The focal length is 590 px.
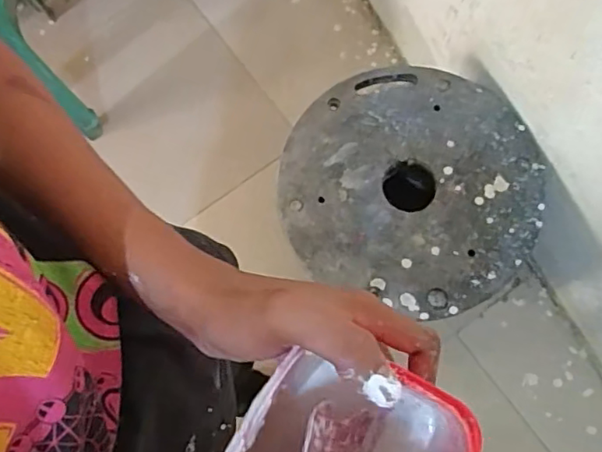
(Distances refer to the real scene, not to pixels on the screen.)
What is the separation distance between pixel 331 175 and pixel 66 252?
0.831m

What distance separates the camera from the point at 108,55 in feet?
5.386

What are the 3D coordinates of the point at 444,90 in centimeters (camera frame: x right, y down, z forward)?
(28.4, -26.8, 116.2)

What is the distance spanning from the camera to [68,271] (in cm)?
31.9

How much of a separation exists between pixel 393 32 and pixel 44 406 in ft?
4.906

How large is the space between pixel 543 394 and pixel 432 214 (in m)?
0.552

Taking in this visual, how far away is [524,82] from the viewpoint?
1092 millimetres

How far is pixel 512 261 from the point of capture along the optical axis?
1053 mm

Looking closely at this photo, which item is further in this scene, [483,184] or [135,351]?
[483,184]

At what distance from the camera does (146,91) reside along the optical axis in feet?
5.300

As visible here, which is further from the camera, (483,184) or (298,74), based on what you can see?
(298,74)

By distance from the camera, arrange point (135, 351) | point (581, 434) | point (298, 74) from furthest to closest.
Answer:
point (298, 74) → point (581, 434) → point (135, 351)

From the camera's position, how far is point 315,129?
1156mm

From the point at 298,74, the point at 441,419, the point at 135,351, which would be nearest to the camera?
the point at 441,419

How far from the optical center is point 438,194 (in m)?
1.106

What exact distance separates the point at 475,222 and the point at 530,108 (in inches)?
9.61

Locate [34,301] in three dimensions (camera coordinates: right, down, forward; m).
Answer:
(-0.110, 0.031, 0.245)

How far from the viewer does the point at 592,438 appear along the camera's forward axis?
1.284 metres

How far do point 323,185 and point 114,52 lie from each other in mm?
873

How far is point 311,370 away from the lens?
32.8 cm

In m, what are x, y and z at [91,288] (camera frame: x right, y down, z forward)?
(-0.115, 0.034, 0.323)

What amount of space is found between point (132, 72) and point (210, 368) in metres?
1.375
